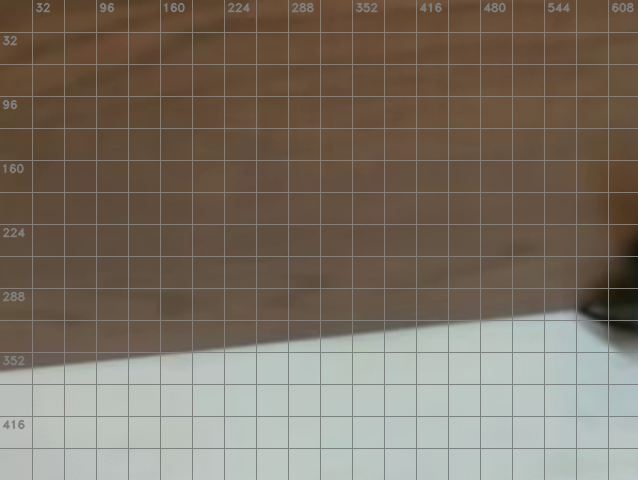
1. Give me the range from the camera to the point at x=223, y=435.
58.7 centimeters
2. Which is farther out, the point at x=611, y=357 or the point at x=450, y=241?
The point at x=611, y=357
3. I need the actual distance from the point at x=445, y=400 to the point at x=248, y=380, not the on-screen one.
14.2 centimeters
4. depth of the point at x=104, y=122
37.1 centimeters
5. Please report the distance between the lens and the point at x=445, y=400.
59.9 centimeters
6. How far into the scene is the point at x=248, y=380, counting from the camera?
60.7 centimeters
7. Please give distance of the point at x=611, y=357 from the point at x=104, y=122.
41.6 centimeters
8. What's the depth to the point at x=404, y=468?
57.6 centimeters
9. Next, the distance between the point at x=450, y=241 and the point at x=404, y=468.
17.0 centimeters
